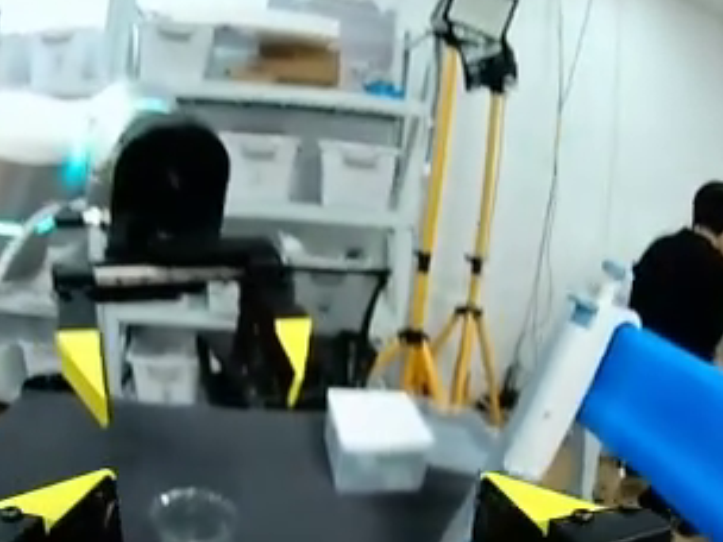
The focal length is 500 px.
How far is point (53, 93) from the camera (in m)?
1.593
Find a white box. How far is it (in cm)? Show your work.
Location: (355, 169)
Opposite edges: (322, 172), (394, 176)
Size in pixels = √((394 − 322)² + (176 − 172)²) = 72 px
Real size ≈ 25.8 cm
Depth = focal length × real size / size in pixels = 500 × 25.8 / 72 = 179.2 cm
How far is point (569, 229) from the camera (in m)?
2.367
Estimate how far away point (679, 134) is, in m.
2.253
